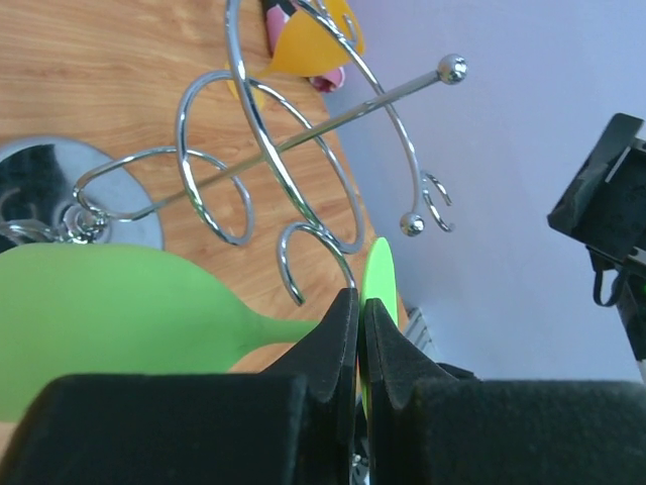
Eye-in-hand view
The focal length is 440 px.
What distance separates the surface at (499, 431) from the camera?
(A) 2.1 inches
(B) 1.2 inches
(B) 1.2 inches
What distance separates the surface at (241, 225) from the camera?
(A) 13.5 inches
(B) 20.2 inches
(B) 20.2 inches
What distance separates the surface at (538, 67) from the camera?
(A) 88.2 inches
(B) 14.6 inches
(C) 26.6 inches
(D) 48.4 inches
(C) 26.6 inches
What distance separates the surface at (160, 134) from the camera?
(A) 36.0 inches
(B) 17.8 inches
(B) 17.8 inches
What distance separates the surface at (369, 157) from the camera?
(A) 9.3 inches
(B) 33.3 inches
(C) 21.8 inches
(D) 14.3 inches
(B) 33.3 inches
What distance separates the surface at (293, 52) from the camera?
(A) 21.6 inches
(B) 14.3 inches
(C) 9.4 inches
(A) 21.6 inches
